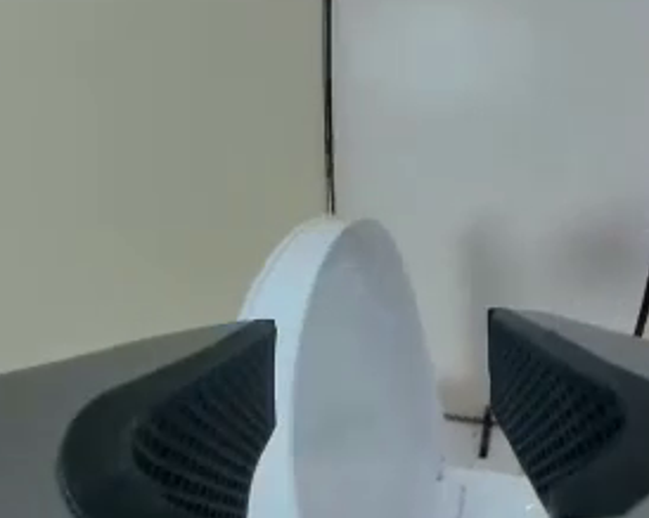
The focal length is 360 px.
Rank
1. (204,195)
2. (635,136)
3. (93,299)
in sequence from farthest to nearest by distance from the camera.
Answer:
(635,136) → (204,195) → (93,299)

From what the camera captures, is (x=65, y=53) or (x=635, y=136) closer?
(x=65, y=53)

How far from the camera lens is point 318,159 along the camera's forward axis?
856 millimetres

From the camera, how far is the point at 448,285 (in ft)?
3.087

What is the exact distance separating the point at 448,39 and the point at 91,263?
0.793 metres

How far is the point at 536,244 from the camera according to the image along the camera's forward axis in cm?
79.6

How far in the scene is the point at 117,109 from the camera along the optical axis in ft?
1.187

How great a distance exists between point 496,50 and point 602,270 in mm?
612

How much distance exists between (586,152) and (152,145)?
84.6cm

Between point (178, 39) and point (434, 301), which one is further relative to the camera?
point (434, 301)

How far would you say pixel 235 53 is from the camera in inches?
19.98

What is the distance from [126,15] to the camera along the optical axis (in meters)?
0.327

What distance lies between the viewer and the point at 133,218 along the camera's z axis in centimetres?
42.2

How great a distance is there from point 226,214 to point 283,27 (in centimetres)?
38.1

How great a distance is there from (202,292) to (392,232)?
53.7 centimetres

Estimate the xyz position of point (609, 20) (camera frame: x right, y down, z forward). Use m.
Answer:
(0.618, -0.481, 0.499)

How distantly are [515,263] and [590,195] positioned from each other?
25.4cm

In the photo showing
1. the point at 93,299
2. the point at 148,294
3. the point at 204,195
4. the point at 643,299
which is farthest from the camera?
the point at 643,299

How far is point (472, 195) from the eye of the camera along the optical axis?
2.652 ft

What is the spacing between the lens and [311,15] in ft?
2.237

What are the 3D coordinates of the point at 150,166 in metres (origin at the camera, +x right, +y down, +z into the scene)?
(-0.220, -0.104, 0.425)

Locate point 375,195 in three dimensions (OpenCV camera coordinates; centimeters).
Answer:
(13.0, -16.2, 91.4)
